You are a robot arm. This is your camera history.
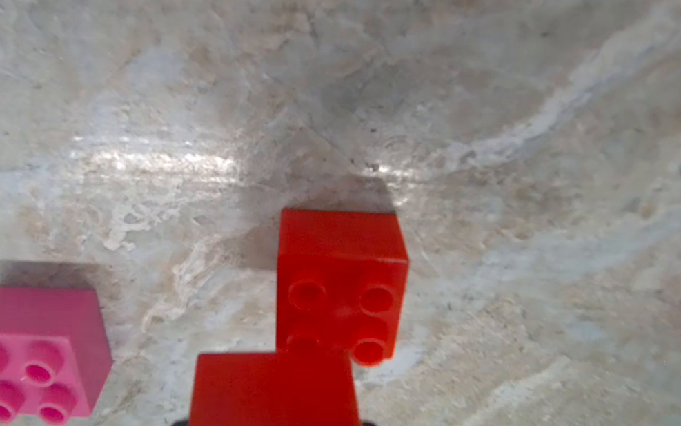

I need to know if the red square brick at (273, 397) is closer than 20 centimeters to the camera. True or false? true
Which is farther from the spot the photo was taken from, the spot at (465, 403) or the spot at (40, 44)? spot at (465, 403)
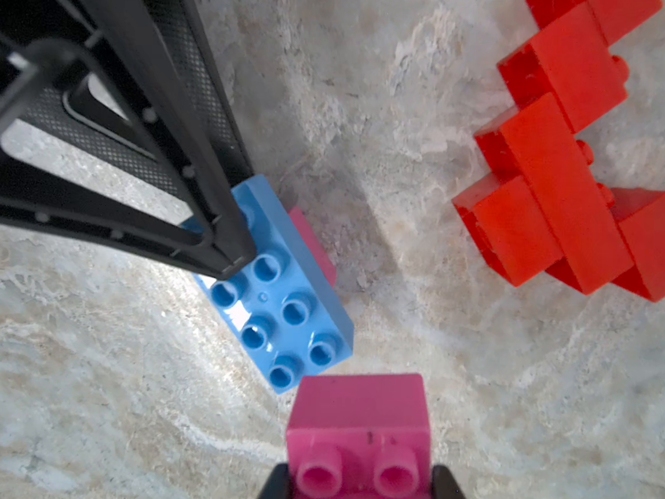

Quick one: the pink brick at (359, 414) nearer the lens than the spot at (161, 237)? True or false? true
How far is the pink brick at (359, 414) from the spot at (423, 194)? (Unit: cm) 9.5
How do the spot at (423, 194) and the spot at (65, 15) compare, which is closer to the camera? spot at (65, 15)
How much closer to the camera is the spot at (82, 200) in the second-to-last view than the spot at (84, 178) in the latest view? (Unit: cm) 4.7
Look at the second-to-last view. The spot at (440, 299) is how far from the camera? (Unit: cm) 14.4
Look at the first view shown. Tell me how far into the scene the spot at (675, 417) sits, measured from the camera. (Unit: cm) 17.4
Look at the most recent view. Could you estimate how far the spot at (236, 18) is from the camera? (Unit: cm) 15.2
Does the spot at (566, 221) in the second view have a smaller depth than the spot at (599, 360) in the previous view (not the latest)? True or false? true
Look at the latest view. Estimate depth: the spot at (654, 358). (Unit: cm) 16.3
